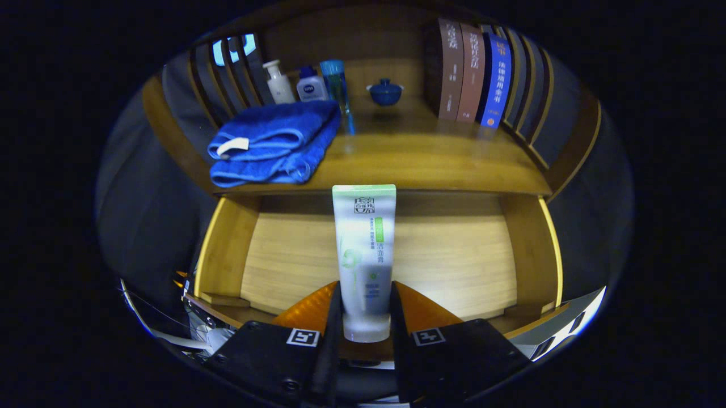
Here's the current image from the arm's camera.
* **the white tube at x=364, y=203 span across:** 3.6 centimetres
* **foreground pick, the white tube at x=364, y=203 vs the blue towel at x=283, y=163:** the white tube
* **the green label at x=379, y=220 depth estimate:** 11.8 centimetres
